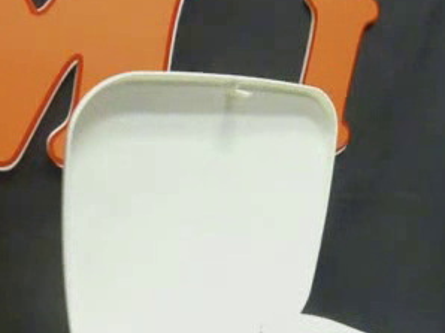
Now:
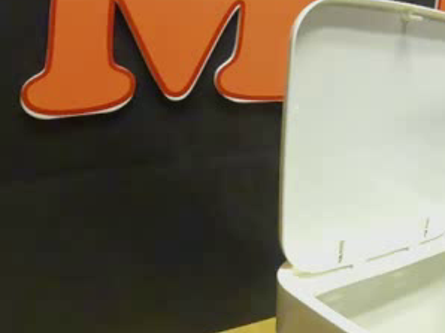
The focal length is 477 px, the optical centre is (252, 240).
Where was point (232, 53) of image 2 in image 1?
[65, 116]
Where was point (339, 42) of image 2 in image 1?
[142, 128]
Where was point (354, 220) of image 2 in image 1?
[167, 329]
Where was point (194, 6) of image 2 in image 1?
[25, 63]
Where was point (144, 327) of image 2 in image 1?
out of view
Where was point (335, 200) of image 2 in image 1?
[138, 312]
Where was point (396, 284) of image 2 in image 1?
out of view
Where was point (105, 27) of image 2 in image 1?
out of view
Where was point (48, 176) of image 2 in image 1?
out of view
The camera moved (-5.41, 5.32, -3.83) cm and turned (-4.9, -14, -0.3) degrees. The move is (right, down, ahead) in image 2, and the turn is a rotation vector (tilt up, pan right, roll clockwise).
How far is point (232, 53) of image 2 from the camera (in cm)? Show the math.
Match in image 1: (65, 116)
Lens distortion: too large to triangulate
Depth by eye ≈ 51.1 cm
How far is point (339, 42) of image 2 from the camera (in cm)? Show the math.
Match in image 1: (142, 128)
Lens distortion: too large to triangulate
Depth by eye ≈ 26.0 cm
